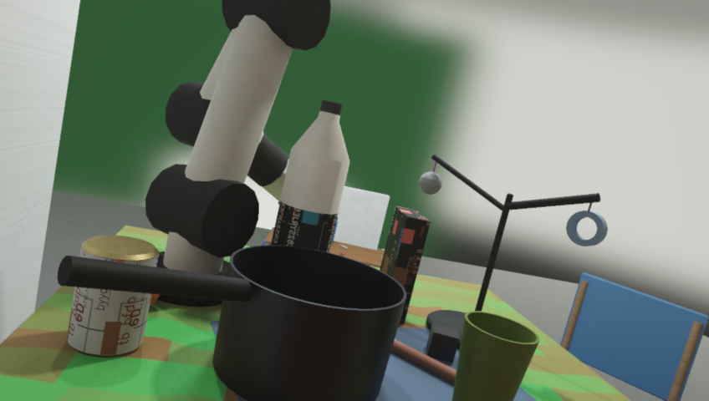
Report the depth value at the bottle near [313, 184].
A) 16.9 inches
B) 10.4 inches
C) 6.4 inches
D) 27.5 inches
D
Depth-wise, the can near [110, 311] or the marker near [424, 361]: which comes first?
A) the marker
B) the can
B
Please compare the box near [405, 250] and the spot at pixel [301, 252] and say which is nearer to the camera.
A) the spot at pixel [301, 252]
B) the box near [405, 250]
A
Tell me the distance from the viewpoint to the spot at pixel [494, 368].
A) 13.3 inches
B) 20.2 inches
B
Distance between the bottle near [313, 184] and the can near [110, 311] please
A) 12.0 inches
B) 5.9 inches
A
What's the spatial distance between the spot at pixel [7, 286] and the marker near [424, 361]?
A) 69.8 inches
B) 27.3 inches
C) 111.5 inches
D) 43.6 inches
B
